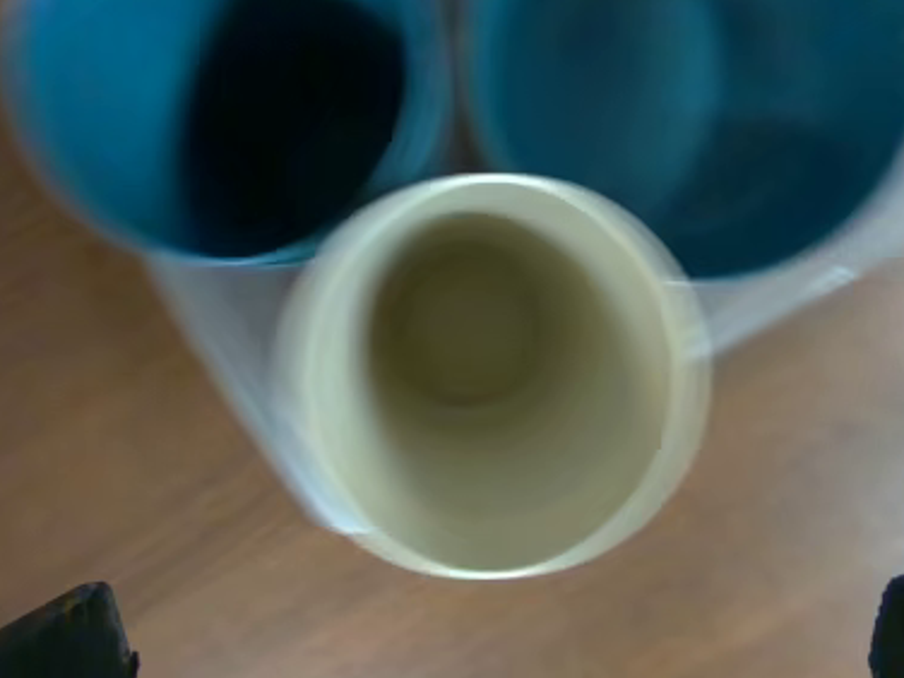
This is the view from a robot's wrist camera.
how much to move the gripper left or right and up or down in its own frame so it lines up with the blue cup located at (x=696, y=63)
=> right 0.082 metres and up 0.033 metres
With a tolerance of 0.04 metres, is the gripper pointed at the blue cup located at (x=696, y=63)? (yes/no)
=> no
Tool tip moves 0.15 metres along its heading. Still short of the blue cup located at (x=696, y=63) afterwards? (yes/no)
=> yes
